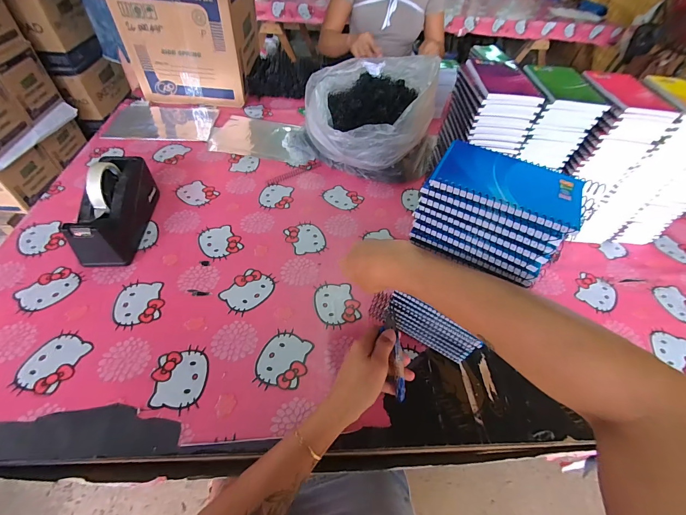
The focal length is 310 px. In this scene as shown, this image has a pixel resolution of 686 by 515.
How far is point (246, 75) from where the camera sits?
950mm

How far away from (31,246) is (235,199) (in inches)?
14.34

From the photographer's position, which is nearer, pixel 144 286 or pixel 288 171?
pixel 144 286

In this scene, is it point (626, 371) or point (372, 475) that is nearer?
point (626, 371)

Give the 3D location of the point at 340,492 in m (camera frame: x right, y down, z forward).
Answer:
(-0.004, 0.412, 0.545)

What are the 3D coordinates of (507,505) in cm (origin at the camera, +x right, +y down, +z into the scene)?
(58.7, 88.4, 110.8)

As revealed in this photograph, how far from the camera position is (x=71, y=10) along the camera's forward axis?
185.9 centimetres

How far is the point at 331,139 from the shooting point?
697 millimetres

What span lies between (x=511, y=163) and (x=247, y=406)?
43.6 cm

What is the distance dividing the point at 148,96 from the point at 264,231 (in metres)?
0.673

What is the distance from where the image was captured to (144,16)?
0.780 m

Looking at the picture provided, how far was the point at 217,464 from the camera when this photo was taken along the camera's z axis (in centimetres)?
38.6

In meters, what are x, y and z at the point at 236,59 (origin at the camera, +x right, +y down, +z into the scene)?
(-0.290, -0.542, 0.851)

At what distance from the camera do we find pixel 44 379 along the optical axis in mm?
421

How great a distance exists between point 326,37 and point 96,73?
1.943 m

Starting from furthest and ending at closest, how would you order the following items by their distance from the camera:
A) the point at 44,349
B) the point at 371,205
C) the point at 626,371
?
the point at 371,205
the point at 44,349
the point at 626,371

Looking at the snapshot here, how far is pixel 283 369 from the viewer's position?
1.486 ft

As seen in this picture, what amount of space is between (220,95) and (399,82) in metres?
0.527

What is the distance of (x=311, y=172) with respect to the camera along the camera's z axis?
2.500 ft

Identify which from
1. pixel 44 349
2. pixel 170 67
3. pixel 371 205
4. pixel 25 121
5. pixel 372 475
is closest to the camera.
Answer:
pixel 44 349

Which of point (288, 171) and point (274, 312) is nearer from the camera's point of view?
point (274, 312)

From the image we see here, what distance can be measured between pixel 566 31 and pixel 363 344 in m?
2.720

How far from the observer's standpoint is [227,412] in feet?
1.358
